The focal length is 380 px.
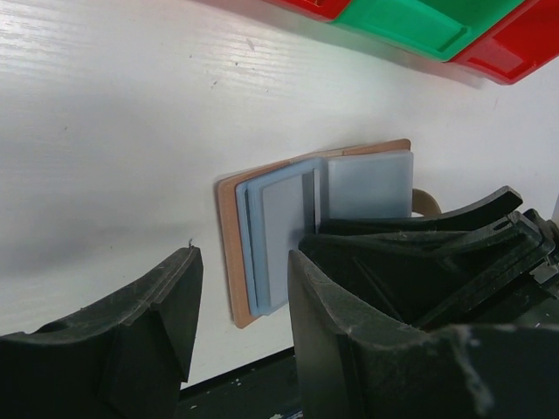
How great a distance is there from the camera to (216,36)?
7.79 inches

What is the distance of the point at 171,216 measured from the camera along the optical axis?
20.8 centimetres

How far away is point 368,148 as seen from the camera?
0.290m

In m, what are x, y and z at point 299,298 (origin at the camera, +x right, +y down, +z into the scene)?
(0.005, 0.025, 0.107)

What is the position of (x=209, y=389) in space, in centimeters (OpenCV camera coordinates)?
(-5.0, 12.8, 26.2)

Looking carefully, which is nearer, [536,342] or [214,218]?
[536,342]

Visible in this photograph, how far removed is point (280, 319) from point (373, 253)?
10.7cm

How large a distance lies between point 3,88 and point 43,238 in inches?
2.63

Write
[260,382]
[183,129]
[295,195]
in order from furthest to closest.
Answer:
1. [260,382]
2. [295,195]
3. [183,129]

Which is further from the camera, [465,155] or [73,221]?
[465,155]

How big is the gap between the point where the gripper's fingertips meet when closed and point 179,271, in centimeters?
4.1

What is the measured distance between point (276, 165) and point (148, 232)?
0.092m

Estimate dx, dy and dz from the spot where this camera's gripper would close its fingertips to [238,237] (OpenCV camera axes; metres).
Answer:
(-0.012, 0.000, 0.088)

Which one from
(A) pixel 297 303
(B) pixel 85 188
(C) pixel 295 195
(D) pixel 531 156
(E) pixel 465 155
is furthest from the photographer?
(D) pixel 531 156

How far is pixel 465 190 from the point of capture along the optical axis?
1.399 ft

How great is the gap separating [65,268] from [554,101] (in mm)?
604

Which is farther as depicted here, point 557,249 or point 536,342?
point 557,249

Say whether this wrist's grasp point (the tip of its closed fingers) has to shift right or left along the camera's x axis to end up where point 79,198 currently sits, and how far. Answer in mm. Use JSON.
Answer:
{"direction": "left", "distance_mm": 81}

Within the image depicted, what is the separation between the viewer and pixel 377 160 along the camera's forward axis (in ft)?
0.883

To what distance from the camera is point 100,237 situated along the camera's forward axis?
18.5 centimetres

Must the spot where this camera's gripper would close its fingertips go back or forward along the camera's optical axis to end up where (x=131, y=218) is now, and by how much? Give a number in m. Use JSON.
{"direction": "forward", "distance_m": 0.045}

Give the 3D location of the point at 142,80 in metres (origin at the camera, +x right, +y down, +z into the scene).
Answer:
(-0.066, -0.062, 0.179)

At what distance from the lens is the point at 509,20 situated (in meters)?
0.258

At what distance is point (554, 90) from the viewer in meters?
0.512

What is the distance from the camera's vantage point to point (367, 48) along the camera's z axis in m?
0.273

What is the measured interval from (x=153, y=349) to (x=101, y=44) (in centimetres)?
14.3
